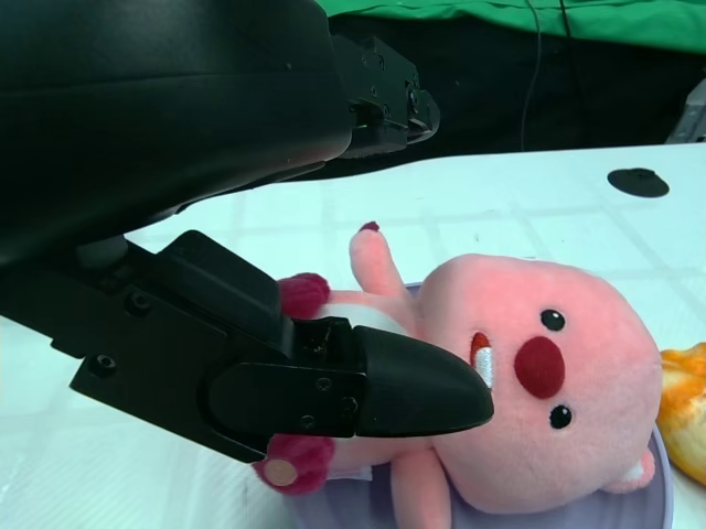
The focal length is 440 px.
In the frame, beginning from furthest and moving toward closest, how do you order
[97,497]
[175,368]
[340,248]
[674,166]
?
[674,166], [340,248], [97,497], [175,368]

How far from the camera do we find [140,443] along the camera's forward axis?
25.2cm

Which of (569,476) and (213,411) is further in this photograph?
(569,476)

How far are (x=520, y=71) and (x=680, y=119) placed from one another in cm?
29.2

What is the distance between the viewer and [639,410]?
0.174 m

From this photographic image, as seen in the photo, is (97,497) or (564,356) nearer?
(564,356)

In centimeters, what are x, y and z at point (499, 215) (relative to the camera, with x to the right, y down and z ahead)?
(13.4, -4.7, 42.0)

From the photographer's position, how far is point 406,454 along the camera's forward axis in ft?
0.623

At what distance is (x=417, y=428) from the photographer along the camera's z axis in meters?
0.108

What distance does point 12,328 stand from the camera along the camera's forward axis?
0.315 metres

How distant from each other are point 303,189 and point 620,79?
1.872ft

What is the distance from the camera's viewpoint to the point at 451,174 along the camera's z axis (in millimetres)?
478

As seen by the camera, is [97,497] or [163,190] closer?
[163,190]

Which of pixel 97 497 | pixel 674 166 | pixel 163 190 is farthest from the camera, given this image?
pixel 674 166

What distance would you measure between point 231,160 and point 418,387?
0.221ft

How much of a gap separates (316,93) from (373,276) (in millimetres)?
145

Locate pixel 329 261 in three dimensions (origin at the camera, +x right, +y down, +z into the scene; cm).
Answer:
(-2.5, -0.2, 37.3)

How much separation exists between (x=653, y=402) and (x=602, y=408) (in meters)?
0.024

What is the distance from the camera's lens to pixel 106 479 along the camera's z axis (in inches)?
9.28

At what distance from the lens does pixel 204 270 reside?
0.098 meters

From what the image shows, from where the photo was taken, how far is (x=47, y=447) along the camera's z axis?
249mm

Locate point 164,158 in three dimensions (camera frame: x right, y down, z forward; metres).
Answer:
(-0.028, -0.016, 0.063)

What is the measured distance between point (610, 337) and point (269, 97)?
0.547ft
